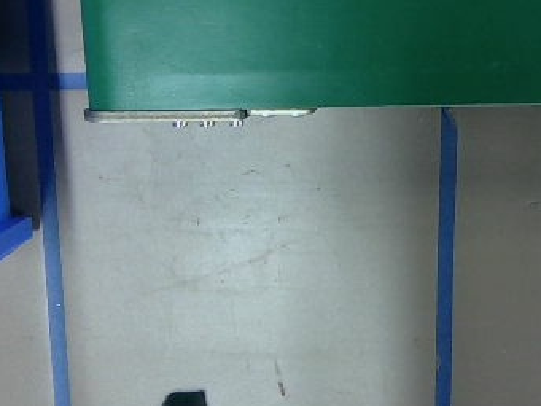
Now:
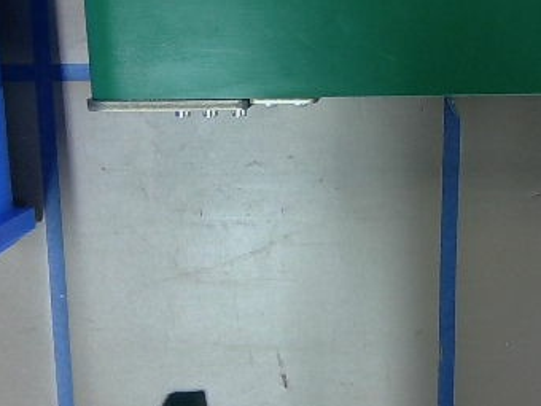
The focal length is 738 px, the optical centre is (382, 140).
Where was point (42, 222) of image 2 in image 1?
[39, 231]
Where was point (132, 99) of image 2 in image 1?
[129, 109]
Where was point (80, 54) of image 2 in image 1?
[77, 63]
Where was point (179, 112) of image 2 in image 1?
[176, 122]
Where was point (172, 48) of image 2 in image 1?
[170, 59]
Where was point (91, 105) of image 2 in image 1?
[88, 116]
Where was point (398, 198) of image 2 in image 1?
[396, 206]
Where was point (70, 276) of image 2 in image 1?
[68, 285]
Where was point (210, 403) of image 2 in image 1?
out of view
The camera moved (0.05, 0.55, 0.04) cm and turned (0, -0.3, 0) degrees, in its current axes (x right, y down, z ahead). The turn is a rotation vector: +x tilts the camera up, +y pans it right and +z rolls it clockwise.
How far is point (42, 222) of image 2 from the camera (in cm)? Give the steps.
In image 1: (39, 231)
Lens distortion: small
Corrected for the turn = (39, 231) rotated by (0, 0.3, 0) degrees = (44, 231)
Disparity in y = 231 − 222 = 9 px, too small to triangulate
Depth by eye ≈ 44.7 cm
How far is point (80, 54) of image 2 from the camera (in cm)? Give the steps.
In image 1: (77, 63)
Lens distortion: small
Corrected for the turn = (77, 63) rotated by (0, 0.3, 0) degrees = (82, 63)
Disparity in y = 63 − 54 = 9 px, too small to triangulate
Depth by eye ≈ 43.1 cm
